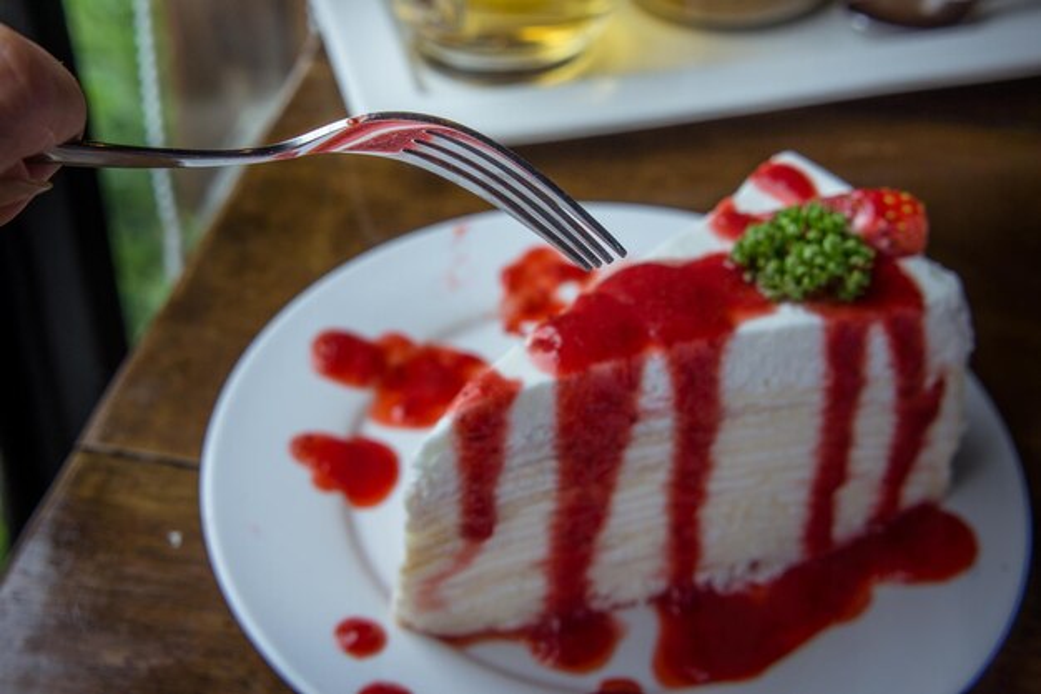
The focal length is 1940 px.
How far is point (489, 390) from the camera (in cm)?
43.8
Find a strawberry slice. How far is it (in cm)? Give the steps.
Pixel: (883, 218)
Edge pixels: (822, 198), (927, 238)
Apparent size = sqrt((927 - 822)^2 + (238 - 198)^2) = 112 px
Physical size ≈ 2.7 cm
Depth = focal length * physical size / apparent size = 1940 * 2.7 / 112 = 46.8 cm
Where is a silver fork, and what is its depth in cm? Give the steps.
Pixel: (413, 148)
Edge pixels: (44, 153), (622, 248)
Apparent size = sqrt((622 - 44)^2 + (248 - 153)^2) = 586 px
Physical size ≈ 12.5 cm
Depth = focal length * physical size / apparent size = 1940 * 12.5 / 586 = 41.4 cm
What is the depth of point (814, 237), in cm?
45.5
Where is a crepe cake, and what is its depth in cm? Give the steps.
Pixel: (689, 428)
Edge pixels: (394, 598), (958, 288)
Apparent size = sqrt((958 - 394)^2 + (598 - 288)^2) = 644 px
Physical size ≈ 15.3 cm
Depth = focal length * physical size / apparent size = 1940 * 15.3 / 644 = 46.1 cm
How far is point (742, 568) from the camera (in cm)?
48.1
